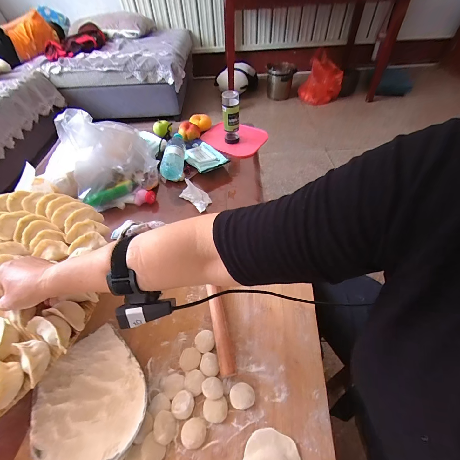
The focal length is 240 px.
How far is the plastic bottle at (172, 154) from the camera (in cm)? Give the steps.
Opposite edges: (175, 133), (173, 182)
Actual span ≈ 15.7 cm
Span in the image = √((175 − 173)² + (182 − 133)²) = 49 px
Distance from the camera = focal length × actual span / span in the image = 240 × 15.7 / 49 = 76.9 cm
